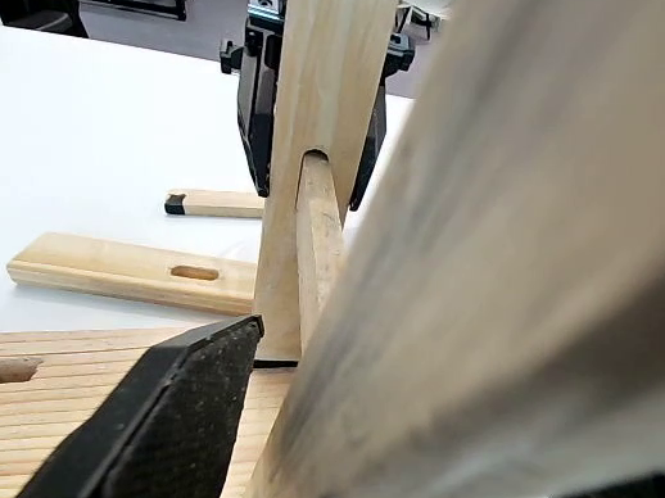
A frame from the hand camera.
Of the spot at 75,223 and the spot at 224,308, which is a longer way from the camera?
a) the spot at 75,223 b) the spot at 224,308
a
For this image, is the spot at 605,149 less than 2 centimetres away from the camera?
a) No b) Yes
a
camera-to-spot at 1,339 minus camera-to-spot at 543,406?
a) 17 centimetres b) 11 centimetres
a
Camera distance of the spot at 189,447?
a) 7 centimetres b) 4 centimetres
a
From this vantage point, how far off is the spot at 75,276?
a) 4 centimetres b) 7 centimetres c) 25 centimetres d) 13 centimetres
c
